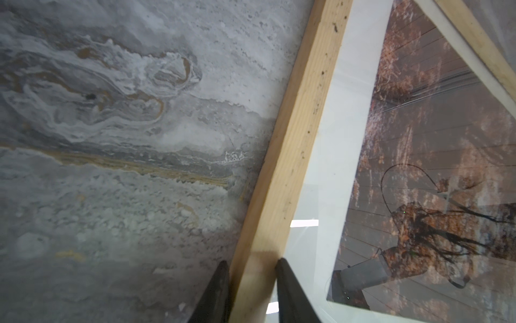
Please state the horizontal and vertical adjustment that aligns the gripper's axis with the wooden strip @ 260,246.
Right: 0.5 centimeters / up: 1.4 centimeters.
What's the depth of the wooden strip @ 260,246 in this frame?
About 9.0 centimeters.
